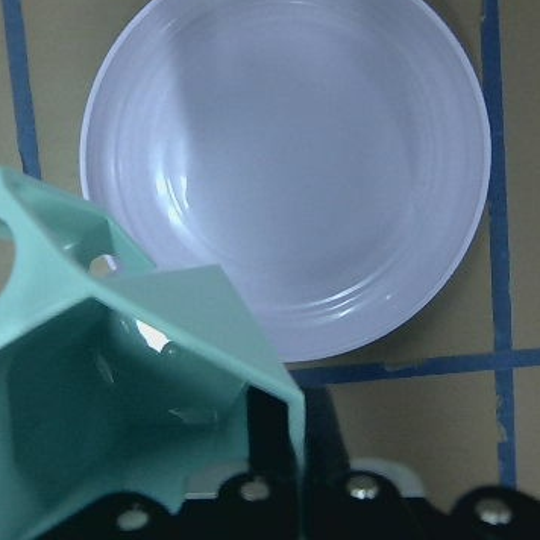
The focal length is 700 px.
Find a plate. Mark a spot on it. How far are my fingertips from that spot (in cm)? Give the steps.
Where the fingertips would meet: at (287, 431), depth ≈ 16.0 cm
Plate: at (284, 131), depth ≈ 36.4 cm
Forward = object depth - fingertip depth = 36.4 - 16.0 = 20.4 cm
Right of the fingertips ≈ 1.4 cm
Down from the fingertips ≈ -8.2 cm
Distance = √(forward² + right² + down²) = √(20.4² + 1.4² + (-8.2)²) = 22.0 cm
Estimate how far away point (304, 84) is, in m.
0.361
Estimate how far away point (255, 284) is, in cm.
37.2
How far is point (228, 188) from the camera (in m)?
0.368
